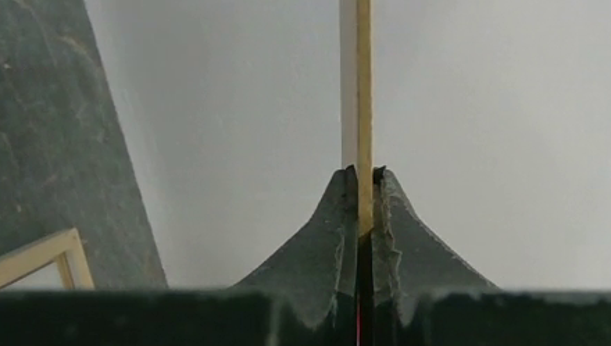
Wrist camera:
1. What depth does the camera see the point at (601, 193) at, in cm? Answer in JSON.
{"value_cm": 63.3}
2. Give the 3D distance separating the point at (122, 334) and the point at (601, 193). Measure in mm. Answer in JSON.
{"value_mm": 687}
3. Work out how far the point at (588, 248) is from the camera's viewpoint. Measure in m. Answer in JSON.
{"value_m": 0.649}
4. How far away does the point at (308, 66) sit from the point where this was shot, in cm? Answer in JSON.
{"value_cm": 66.9}
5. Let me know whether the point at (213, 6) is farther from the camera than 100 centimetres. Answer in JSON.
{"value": false}
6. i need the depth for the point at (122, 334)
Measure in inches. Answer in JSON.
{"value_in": 1.4}
